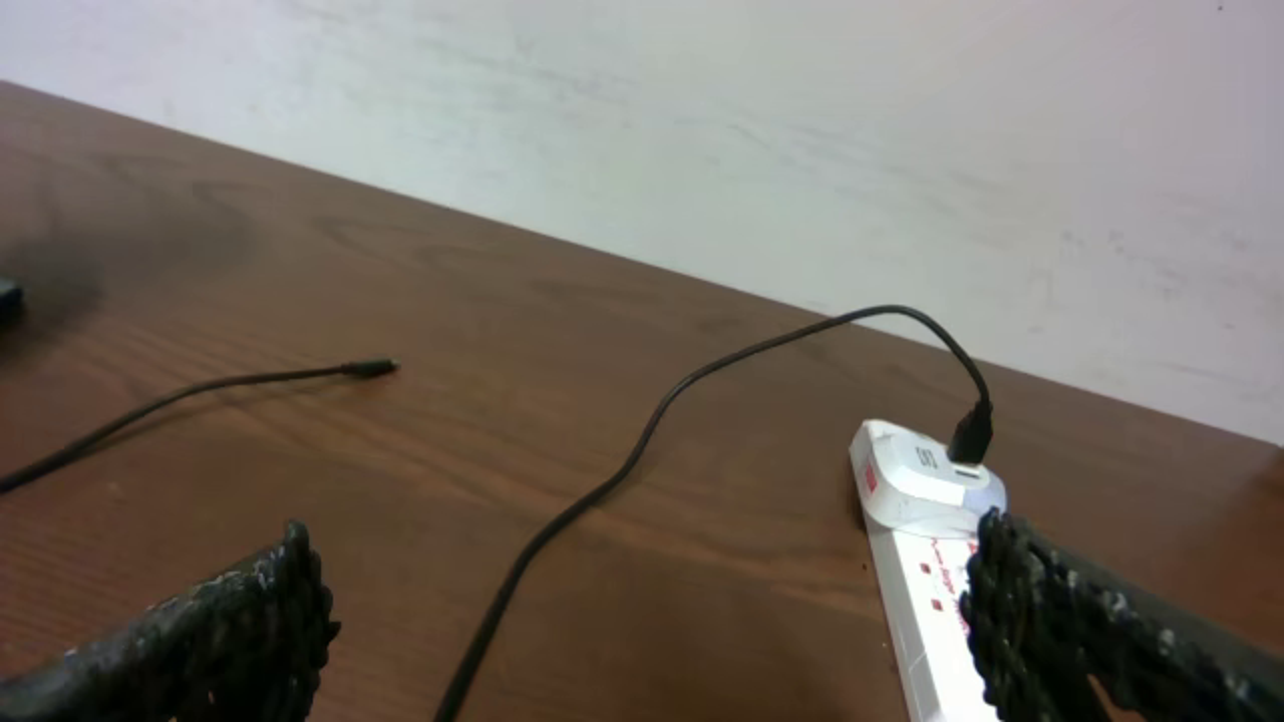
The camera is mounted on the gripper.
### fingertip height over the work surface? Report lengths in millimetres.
164 mm.

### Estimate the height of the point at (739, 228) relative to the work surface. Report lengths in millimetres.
52 mm.

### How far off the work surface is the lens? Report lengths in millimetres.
242 mm.

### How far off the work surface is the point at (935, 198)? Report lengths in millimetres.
123 mm.

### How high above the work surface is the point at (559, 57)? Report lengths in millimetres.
155 mm.

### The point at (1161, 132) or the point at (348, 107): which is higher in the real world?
The point at (1161, 132).

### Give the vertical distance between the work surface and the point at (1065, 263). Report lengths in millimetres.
99 mm.

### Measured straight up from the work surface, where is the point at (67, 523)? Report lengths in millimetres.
0 mm.

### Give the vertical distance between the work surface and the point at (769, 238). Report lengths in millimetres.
51 mm.

